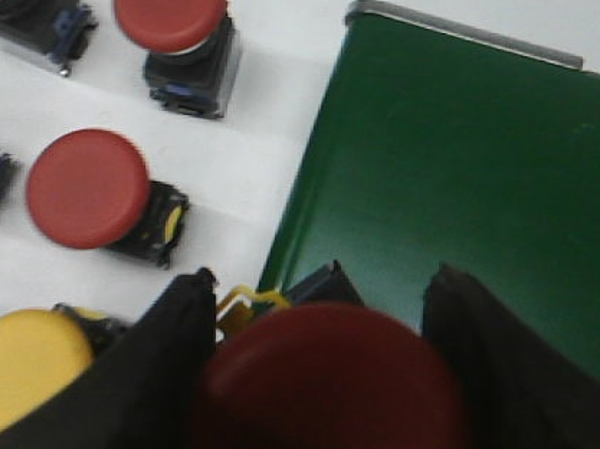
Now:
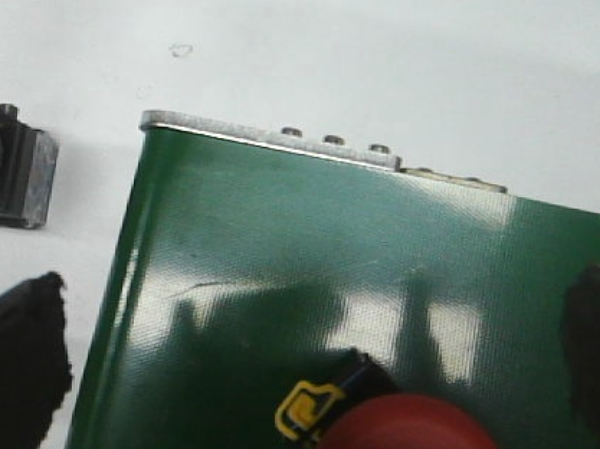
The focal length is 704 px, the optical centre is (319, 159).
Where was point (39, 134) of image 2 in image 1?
[235, 32]
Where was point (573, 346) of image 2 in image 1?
on the gripper
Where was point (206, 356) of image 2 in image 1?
[397, 210]
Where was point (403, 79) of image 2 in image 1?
[560, 24]
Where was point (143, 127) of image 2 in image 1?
[349, 15]
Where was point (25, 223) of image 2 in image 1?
[214, 108]
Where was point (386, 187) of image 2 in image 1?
[569, 85]
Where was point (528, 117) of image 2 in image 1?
out of view
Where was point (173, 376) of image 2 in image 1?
[367, 223]
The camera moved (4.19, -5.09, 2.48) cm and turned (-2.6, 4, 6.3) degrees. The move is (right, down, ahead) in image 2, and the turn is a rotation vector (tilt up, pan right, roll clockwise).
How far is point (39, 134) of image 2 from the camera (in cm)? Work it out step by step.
Same point in image 1: (235, 32)
Lens distortion: small
Corrected for the turn = (235, 32) rotated by (2.6, -4, -6.3) degrees = (168, 10)
Disparity in x = 168 − 39 = 129 px
Pixels from centre = 168 − 319 = -151 px
Depth = (focal length × move right − pixels from centre × move ahead) / disparity = (704 × 4.19 − (-151) × 2.48) / 129 = (2949.76 − (-374.48)) / 129 = 3324.24 / 129 = 25.8 cm
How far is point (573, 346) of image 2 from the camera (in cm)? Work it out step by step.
Same point in image 1: it moves with the camera, so can't triangulate
Estimated depth ≈ 10.4 cm
